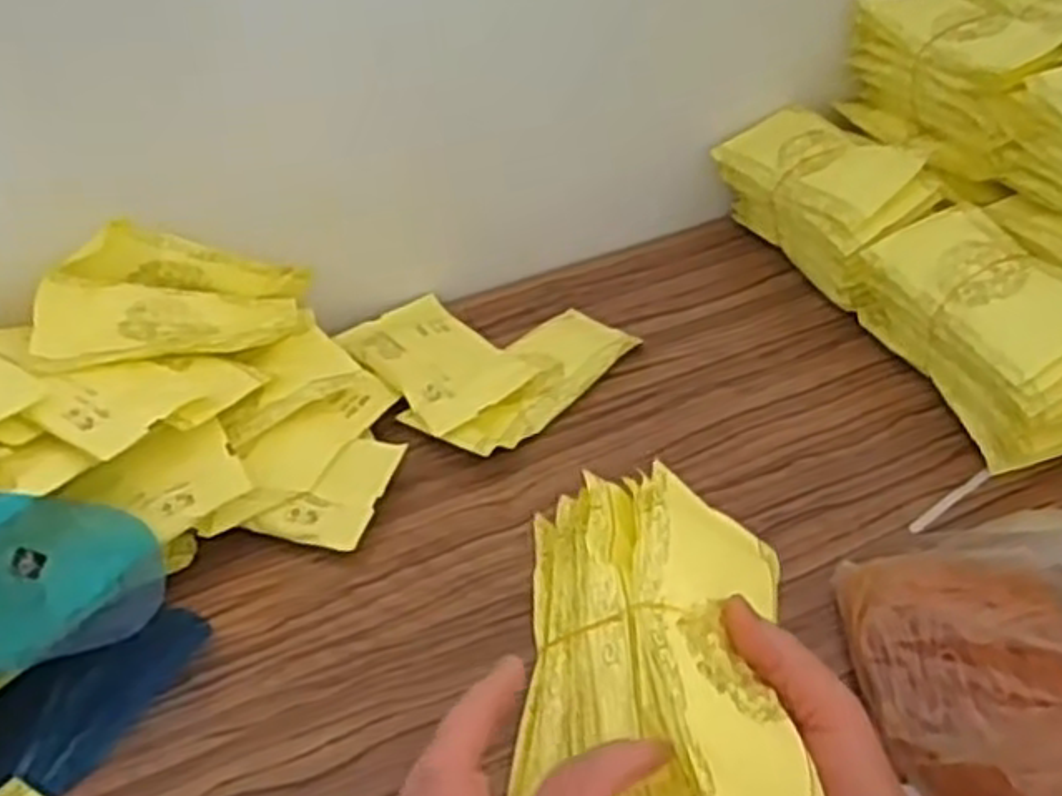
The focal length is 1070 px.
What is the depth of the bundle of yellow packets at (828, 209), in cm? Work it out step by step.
Edges: (711, 154), (945, 198)
Actual size ~ 18.6 cm
Size in pixels = sqrt((945 - 711)**2 + (198 - 154)**2) = 238 px
Distance = focal length * actual size / size in pixels = 1070 * 18.6 / 238 = 83.6 cm
